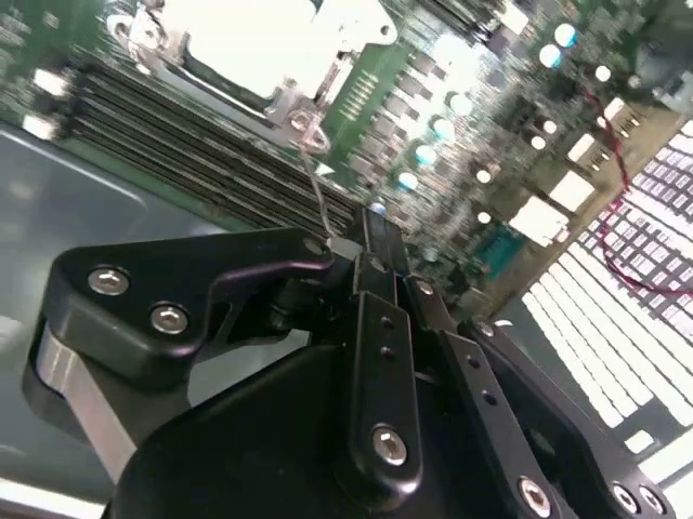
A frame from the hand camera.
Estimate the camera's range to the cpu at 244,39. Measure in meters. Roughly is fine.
I'd estimate 0.18 m.
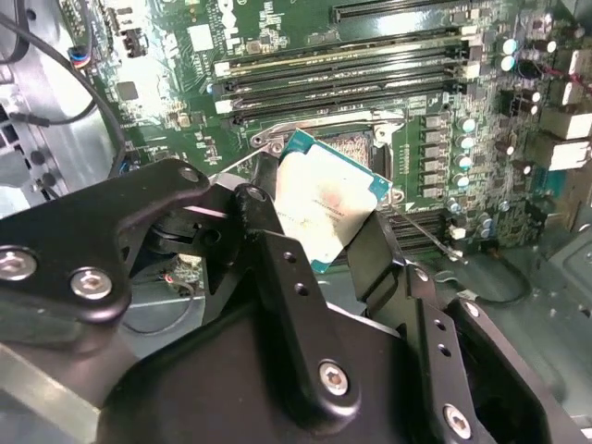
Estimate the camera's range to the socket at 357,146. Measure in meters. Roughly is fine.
I'd estimate 0.25 m.
